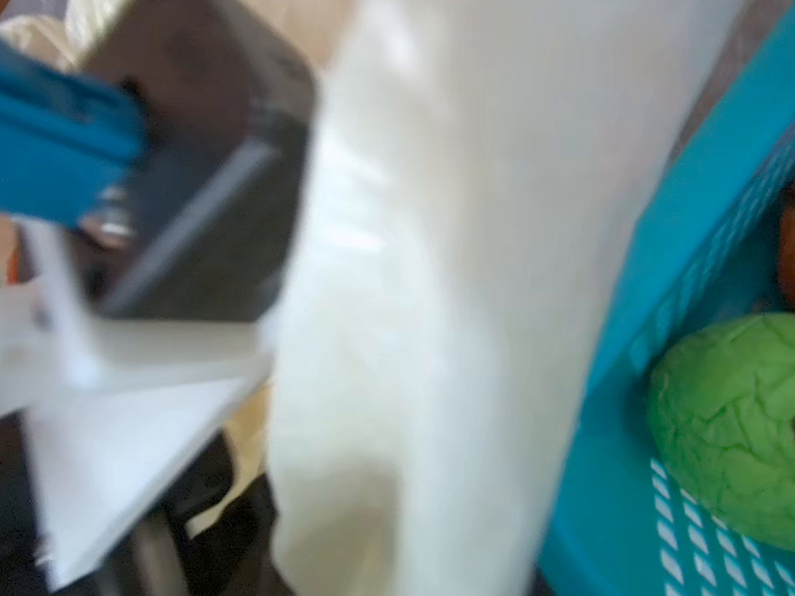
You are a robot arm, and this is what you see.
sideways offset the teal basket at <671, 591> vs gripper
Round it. 6 cm to the right
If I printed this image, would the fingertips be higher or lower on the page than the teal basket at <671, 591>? higher
